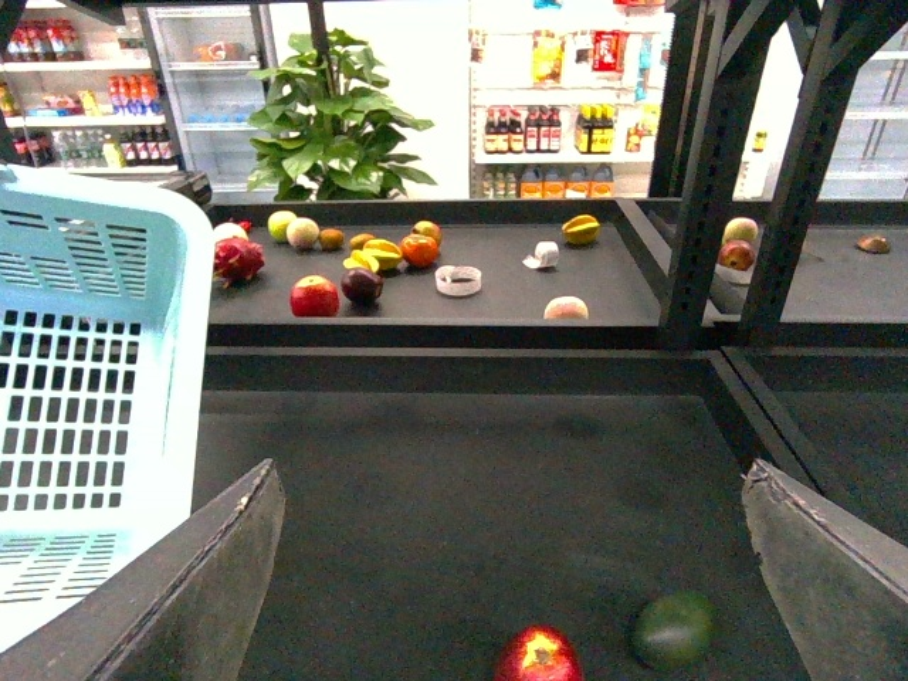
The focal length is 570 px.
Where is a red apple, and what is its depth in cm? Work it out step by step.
Location: (314, 294)
Edge pixels: (290, 295), (338, 295)
Size in the image = 338 − 290 = 48 px
Actual size ≈ 9.1 cm
Depth = focal length × actual size / size in the image = 570 × 9.1 / 48 = 108.1 cm
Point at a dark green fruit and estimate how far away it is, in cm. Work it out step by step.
Location: (676, 627)
Edge pixels: (634, 631), (714, 631)
Size in the image = 714 − 634 = 80 px
Actual size ≈ 6.9 cm
Depth = focal length × actual size / size in the image = 570 × 6.9 / 80 = 49.2 cm
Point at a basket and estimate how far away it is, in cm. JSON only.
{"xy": [105, 261], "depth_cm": 42.0}
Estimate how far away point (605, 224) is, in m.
1.563
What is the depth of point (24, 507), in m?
0.467
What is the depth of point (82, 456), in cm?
48.2
